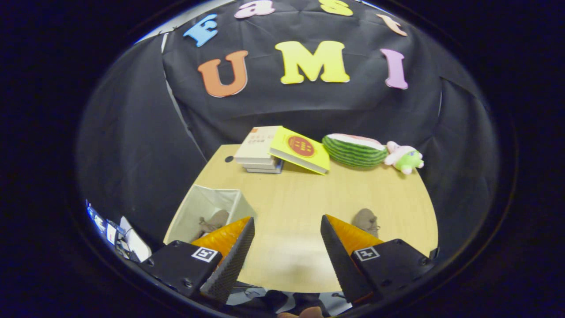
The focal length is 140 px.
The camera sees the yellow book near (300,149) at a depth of 0.586 m.
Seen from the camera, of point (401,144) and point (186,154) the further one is point (186,154).
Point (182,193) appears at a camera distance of 0.881 m.
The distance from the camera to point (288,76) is 0.600 m.
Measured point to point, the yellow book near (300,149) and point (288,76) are 0.440 m apart.
